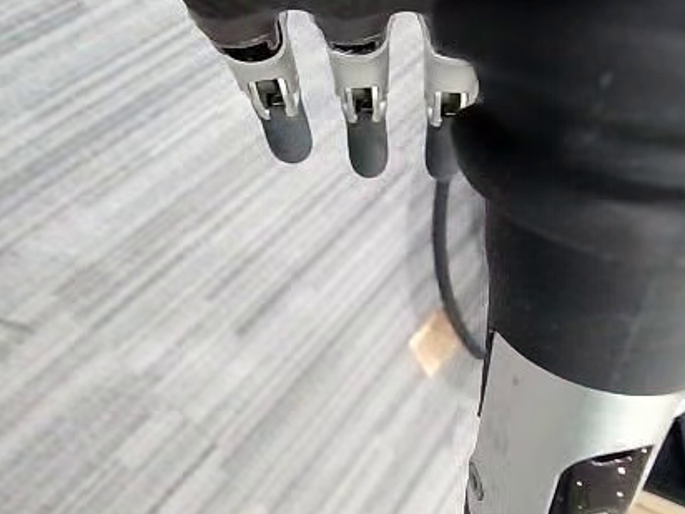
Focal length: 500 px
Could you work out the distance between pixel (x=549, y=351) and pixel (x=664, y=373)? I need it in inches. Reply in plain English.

The Euclidean distance from pixel (x=549, y=351) to pixel (x=664, y=373) measures 0.6 inches.

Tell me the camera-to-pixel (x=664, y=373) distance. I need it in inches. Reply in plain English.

Pixel (x=664, y=373) has a depth from the camera of 2.3 inches.

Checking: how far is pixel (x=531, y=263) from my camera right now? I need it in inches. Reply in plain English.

Pixel (x=531, y=263) appears at a camera distance of 2.4 inches.

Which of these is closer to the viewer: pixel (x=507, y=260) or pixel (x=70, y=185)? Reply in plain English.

Comparing pixel (x=507, y=260) with pixel (x=70, y=185), the nearer to the camera is pixel (x=507, y=260).

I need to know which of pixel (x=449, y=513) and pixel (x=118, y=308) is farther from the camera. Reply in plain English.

Between pixel (x=449, y=513) and pixel (x=118, y=308), the greater distance from the camera belongs to pixel (x=449, y=513).

